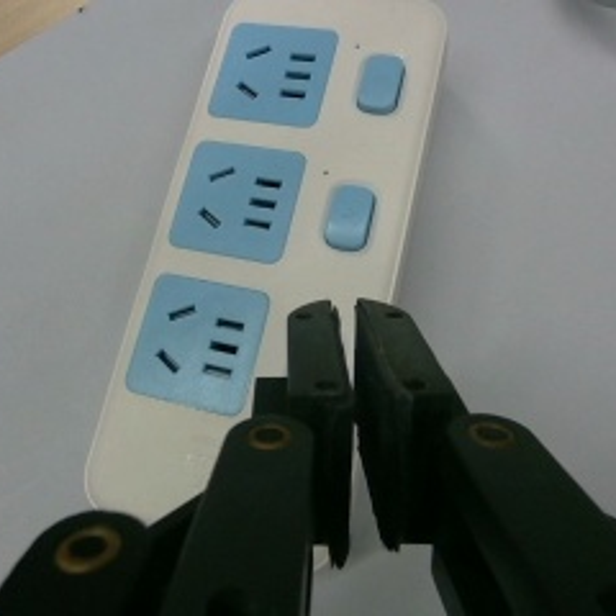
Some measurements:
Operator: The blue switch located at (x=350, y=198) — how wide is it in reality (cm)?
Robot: about 1.1 centimetres
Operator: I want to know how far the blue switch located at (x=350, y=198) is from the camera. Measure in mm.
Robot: about 152 millimetres
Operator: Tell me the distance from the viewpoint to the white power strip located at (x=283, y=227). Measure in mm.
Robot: about 154 millimetres
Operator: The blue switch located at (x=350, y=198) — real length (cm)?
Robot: about 1.9 centimetres
